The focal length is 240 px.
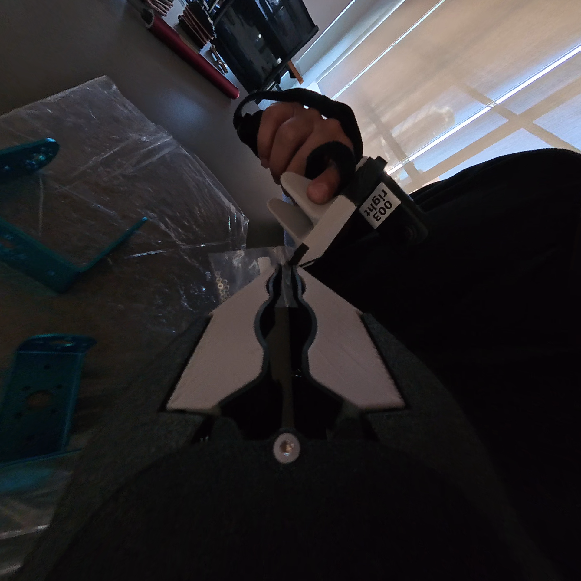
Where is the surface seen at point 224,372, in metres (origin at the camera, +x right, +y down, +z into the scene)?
(-0.019, 0.024, 0.072)

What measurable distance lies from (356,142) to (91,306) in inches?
9.54

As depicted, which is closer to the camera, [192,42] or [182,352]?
[182,352]

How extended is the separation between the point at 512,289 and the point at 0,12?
0.428 meters

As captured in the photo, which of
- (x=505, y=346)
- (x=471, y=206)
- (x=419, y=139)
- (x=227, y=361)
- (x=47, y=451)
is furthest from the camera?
(x=419, y=139)

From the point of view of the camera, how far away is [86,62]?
20.0 cm

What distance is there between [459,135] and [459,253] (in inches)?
102.35

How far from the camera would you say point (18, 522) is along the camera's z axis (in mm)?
86

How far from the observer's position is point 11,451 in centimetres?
9.1

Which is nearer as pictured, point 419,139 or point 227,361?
point 227,361

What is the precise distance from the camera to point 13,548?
0.274ft

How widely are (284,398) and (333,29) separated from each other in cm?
631.5

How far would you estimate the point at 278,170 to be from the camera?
0.217m

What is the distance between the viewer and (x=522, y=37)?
2024 mm

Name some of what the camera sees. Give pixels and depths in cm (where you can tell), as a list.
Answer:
- large clear plastic sheet (103, 176)
- red cylinder (195, 59): 35.0 cm
- black rack (260, 41): 167.0 cm
- counter (72, 53): 19.2 cm

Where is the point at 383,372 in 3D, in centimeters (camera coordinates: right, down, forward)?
(2.8, 2.4, 7.3)

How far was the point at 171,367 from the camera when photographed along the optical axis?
0.074 meters

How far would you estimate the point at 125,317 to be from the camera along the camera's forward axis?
0.469 ft
